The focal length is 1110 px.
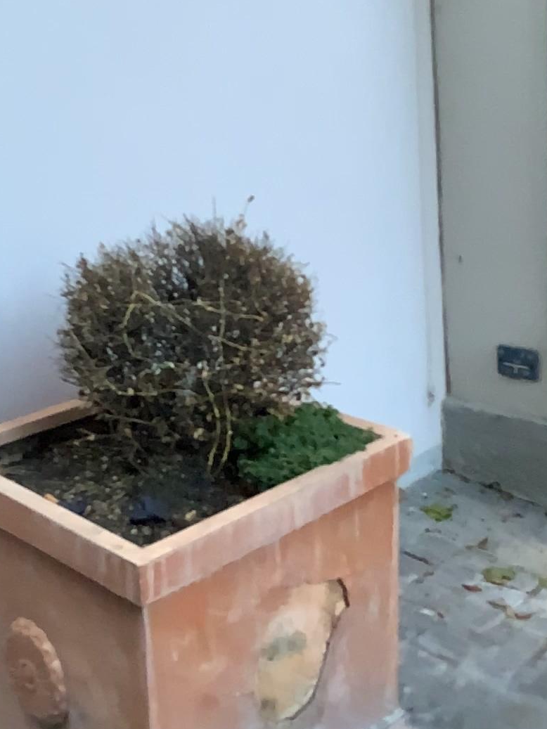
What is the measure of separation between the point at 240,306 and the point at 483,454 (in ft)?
4.60

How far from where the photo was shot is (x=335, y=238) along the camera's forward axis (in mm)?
2555

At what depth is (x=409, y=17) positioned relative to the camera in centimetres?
262

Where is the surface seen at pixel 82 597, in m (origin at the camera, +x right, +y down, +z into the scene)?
(-0.26, 0.31, 1.53)

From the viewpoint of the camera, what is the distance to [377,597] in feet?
5.92

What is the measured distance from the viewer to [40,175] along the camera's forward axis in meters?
1.97

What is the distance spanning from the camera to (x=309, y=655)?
66.8 inches

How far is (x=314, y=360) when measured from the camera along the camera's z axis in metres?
2.38

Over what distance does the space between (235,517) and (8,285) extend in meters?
0.69

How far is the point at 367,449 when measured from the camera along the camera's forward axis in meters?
1.71

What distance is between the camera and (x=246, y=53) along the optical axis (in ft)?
7.44

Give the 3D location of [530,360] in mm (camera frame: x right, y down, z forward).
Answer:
(624, -12, 2717)

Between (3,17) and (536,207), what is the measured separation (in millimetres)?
1317

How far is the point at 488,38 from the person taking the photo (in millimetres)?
2570

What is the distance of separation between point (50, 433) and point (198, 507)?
39 cm

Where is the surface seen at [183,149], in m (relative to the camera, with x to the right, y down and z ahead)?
(-0.18, -0.43, 2.19)

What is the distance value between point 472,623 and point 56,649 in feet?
3.12
